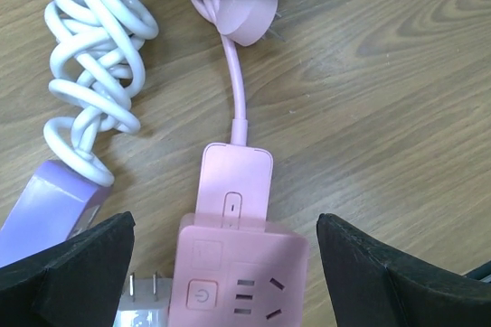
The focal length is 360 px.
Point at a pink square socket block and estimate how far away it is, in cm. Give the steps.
Location: (240, 276)
Opposite edges: (173, 285), (303, 299)
Span in pixels = √((303 − 173)² + (299 − 285)²) = 131 px
Actual span ≈ 5.8 cm
Distance = focal length × actual span ÷ span in pixels = 360 × 5.8 ÷ 131 = 15.9 cm
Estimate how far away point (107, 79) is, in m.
0.190
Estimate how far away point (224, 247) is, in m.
0.156
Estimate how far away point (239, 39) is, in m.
0.207
